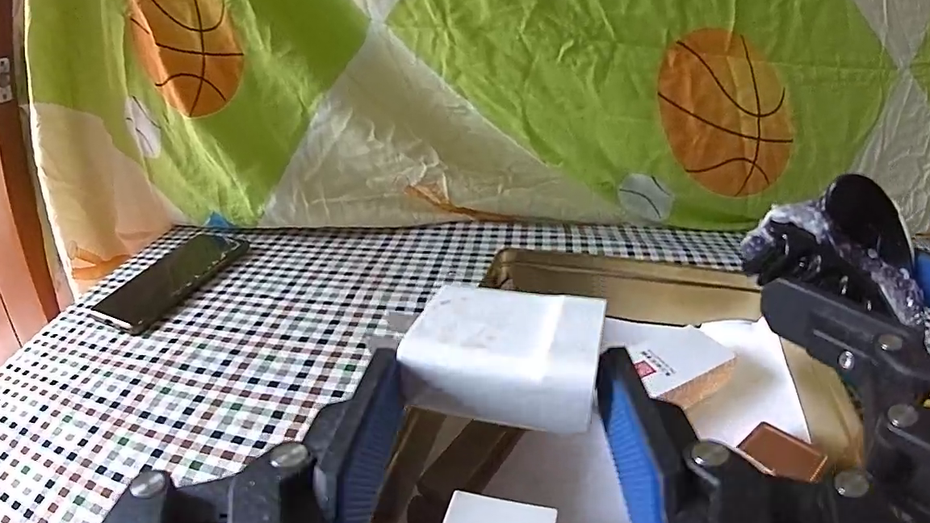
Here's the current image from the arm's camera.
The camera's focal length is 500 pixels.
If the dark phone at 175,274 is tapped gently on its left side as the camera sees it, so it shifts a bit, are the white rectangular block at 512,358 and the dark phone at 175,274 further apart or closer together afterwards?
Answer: closer together
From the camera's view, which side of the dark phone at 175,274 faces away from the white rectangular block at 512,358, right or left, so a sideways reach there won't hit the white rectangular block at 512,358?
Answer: left
